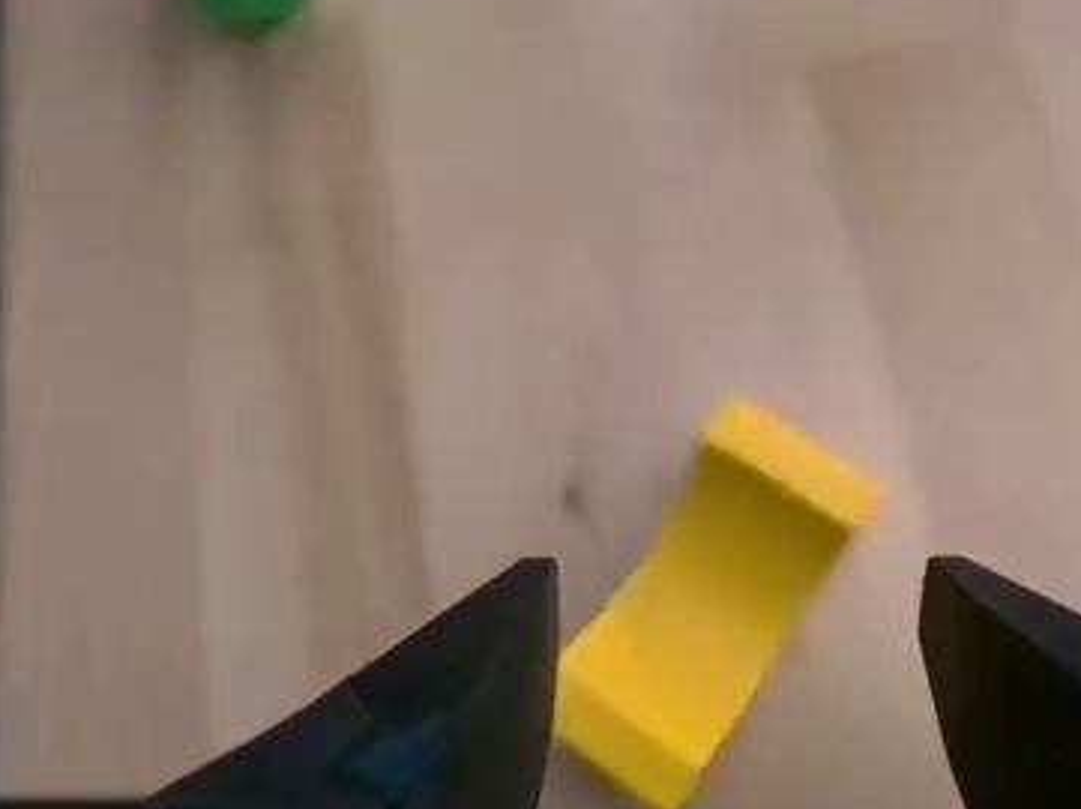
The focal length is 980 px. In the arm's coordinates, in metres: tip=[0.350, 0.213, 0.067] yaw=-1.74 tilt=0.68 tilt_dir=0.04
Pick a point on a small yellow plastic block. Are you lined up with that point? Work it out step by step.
Small yellow plastic block: at (666, 666)
Where the gripper would land if lowered vertically: (781, 653)
Error right in the picture ≈ -0.019 m
Error up in the picture ≈ -0.002 m
Picture right, in the arm's axes = (cos(yaw), sin(yaw)) = (cos(-1.74), sin(-1.74)) = (-0.168, -0.986)
Picture up, in the arm's axes = (-sin(yaw), cos(yaw)) = (0.986, -0.168)
Move = error right × picture right + error up × picture up = -0.019 × (-0.168, -0.986) + (-0.002) × (0.986, -0.168) = (0.001, 0.019) m
Target = tip + move = (0.350, 0.213) + (0.001, 0.019) = (0.351, 0.232) m
Length of the move = √(0.001² + 0.019²) = 0.019 m
Lined up (within 0.02 m)? 0.019 < 0.02, so yes
